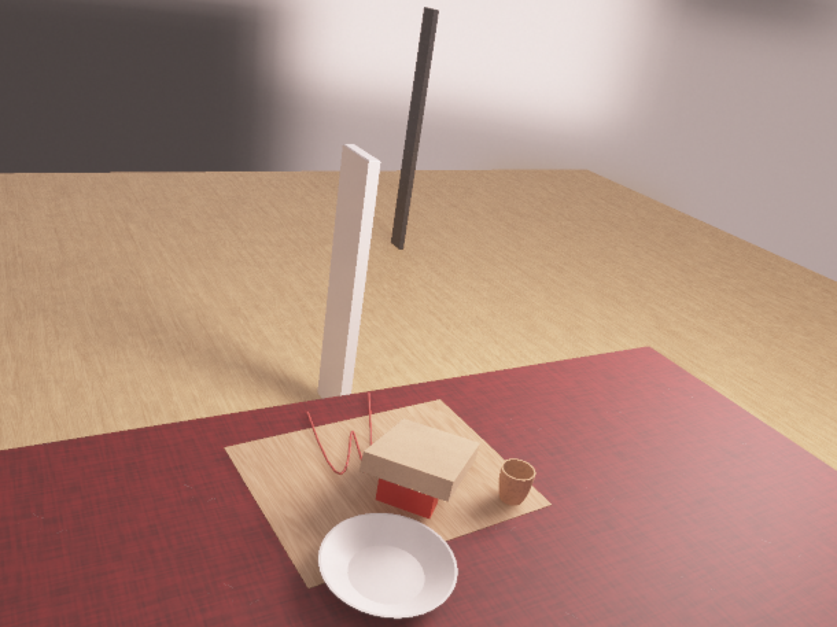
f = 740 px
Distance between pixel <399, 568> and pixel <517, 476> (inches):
9 inches
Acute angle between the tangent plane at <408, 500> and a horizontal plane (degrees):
90°
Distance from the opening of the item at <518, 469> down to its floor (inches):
2 inches
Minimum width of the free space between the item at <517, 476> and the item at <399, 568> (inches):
5 inches
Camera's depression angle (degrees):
25°
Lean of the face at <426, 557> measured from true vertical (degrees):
62°
